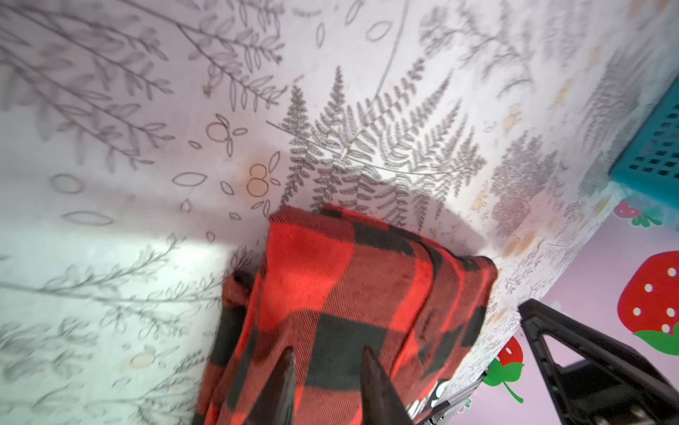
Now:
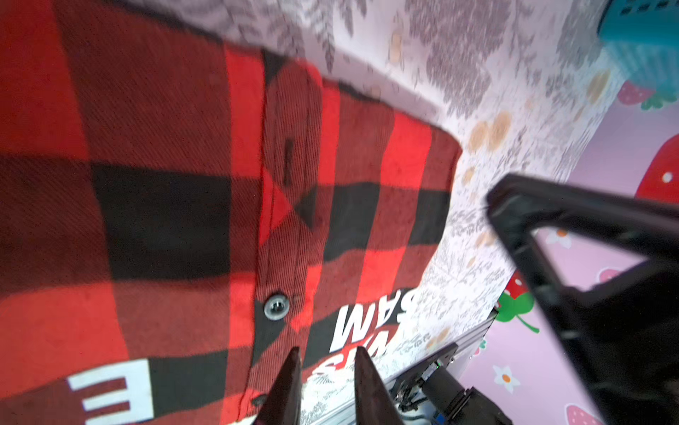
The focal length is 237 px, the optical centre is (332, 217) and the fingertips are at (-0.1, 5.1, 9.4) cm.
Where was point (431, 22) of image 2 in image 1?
[504, 183]
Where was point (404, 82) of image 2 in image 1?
[476, 219]
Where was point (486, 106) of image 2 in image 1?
[523, 227]
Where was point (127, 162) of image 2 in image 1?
[337, 315]
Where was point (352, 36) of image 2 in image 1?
[456, 197]
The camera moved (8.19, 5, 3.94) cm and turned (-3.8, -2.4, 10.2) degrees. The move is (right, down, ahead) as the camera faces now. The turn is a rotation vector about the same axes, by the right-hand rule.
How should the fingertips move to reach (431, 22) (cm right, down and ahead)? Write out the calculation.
Same point in image 1: (504, 183)
Lens distortion: small, but non-square pixels can throw off triangulation
Depth by eye ≈ 15.2 cm
Right of the camera ≈ 6.4 cm
Down from the camera ≈ -11.7 cm
Offset = (right, down, depth) - fingertips = (6.4, -11.7, 15.2) - (-0.1, 5.1, 9.4) = (6.5, -16.8, 5.8) cm
Between the fingers? no
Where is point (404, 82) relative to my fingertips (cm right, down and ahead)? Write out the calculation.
Same point in image 1: (476, 219)
Lens distortion: small, but non-square pixels can throw off triangulation
Depth by eye ≈ 15.9 cm
Right of the camera ≈ 4.8 cm
Down from the camera ≈ -8.5 cm
Offset = (right, down, depth) - fingertips = (4.8, -8.5, 15.9) - (-0.1, 5.1, 9.4) = (4.9, -13.6, 6.5) cm
Between the fingers? no
